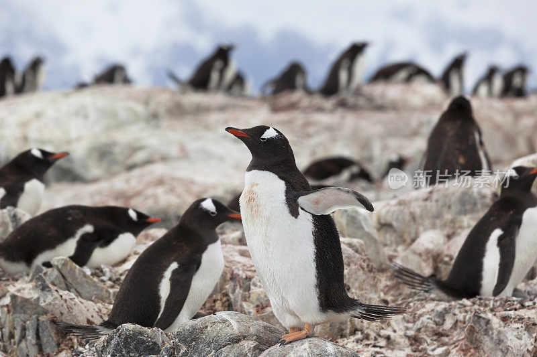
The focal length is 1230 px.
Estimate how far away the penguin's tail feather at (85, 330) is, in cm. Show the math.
Opposite edges: (57, 327), (115, 328)
True span ~ 34.7 cm
Apparent span = sqrt((115 - 57)**2 + (328 - 327)**2) = 58 px
Distance from the camera = focal length * true span / apparent span = 1230 * 34.7 / 58 = 735.9 cm
